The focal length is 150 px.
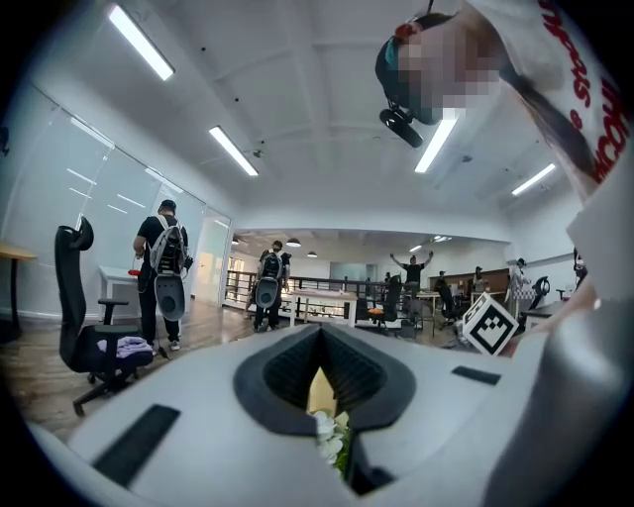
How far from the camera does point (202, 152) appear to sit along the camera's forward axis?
7.590 ft

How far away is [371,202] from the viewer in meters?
3.218

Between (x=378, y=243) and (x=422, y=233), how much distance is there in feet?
6.343

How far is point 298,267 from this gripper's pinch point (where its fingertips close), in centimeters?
519.9

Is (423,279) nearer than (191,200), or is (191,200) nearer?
(191,200)

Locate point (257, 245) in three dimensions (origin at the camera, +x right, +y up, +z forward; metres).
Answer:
(-2.201, 0.280, 5.265)

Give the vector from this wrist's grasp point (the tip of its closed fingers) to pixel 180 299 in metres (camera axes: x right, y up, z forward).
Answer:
(-1.341, -0.406, 1.020)

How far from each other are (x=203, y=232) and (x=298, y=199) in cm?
233.3

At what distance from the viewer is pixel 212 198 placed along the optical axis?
2.846 metres

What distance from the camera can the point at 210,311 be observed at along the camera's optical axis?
2.661 metres

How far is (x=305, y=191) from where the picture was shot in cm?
352.7

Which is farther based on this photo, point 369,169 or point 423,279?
point 423,279

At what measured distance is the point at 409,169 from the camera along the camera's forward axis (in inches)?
114.45

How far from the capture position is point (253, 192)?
3.811 meters

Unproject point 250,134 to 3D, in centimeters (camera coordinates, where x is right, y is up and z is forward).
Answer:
(-131.6, 233.7, 234.3)

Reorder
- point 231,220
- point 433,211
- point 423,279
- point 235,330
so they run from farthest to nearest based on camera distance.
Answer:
point 423,279
point 231,220
point 433,211
point 235,330

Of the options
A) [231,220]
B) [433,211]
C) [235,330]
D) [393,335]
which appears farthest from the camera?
[231,220]

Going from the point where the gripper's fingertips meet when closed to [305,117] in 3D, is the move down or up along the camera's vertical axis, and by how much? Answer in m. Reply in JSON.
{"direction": "up", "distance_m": 2.452}

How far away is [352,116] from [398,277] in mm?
2990

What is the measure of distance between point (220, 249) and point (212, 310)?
57.61 inches

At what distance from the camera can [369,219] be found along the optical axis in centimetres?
315.9

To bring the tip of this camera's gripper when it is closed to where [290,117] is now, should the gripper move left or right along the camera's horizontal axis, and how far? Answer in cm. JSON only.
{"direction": "left", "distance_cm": 47.6}

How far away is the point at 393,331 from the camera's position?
2448 millimetres

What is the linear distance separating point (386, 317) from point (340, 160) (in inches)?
131.39

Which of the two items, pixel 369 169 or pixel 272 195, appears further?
pixel 272 195

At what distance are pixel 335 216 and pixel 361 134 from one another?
1.773 metres

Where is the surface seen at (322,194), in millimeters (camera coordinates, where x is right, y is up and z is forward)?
(127, 1394, 3441)
